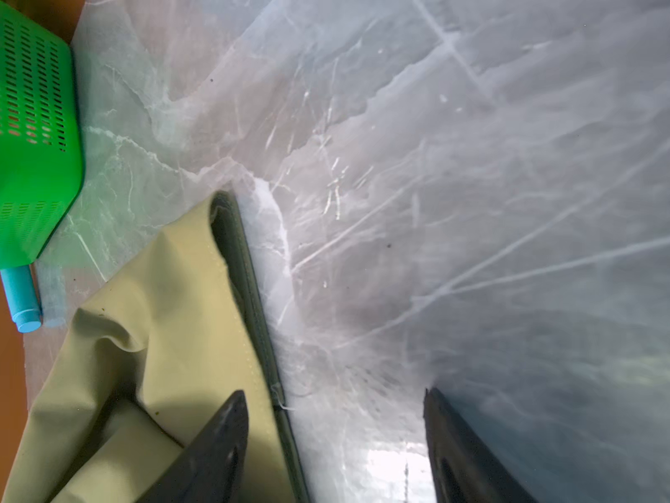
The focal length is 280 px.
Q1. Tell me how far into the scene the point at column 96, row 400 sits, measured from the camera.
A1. approximately 19.1 cm

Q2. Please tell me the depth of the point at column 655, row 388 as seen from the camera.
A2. approximately 6.8 cm

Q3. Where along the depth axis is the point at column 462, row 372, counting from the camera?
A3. approximately 9.3 cm

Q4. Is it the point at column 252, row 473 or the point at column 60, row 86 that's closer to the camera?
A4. the point at column 252, row 473

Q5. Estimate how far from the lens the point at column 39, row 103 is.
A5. approximately 29.5 cm

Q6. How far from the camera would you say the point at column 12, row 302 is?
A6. approximately 44.6 cm

